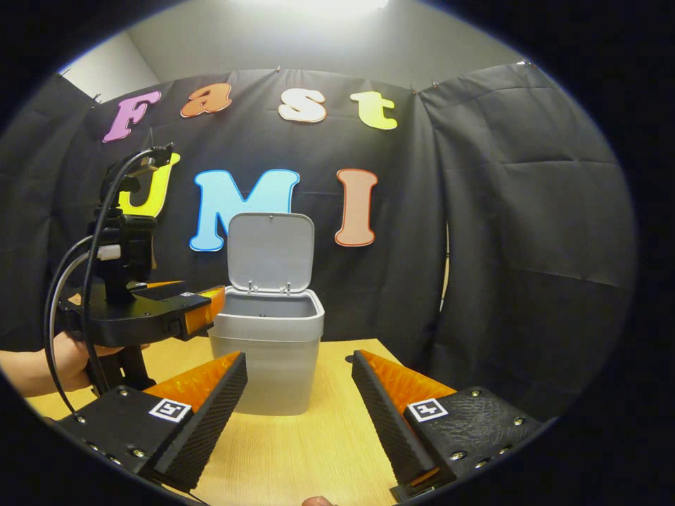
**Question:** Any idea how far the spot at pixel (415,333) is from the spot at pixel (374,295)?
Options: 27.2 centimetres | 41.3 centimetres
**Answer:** 27.2 centimetres

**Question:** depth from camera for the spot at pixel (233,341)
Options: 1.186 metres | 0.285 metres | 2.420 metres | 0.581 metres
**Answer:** 0.285 metres

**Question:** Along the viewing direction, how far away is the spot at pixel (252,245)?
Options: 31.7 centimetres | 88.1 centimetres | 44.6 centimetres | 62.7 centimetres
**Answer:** 44.6 centimetres

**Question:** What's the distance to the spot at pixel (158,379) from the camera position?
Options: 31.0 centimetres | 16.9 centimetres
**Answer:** 31.0 centimetres

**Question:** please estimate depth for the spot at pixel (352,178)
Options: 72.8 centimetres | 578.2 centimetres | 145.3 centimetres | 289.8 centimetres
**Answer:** 72.8 centimetres

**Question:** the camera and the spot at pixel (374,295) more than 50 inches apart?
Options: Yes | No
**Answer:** No

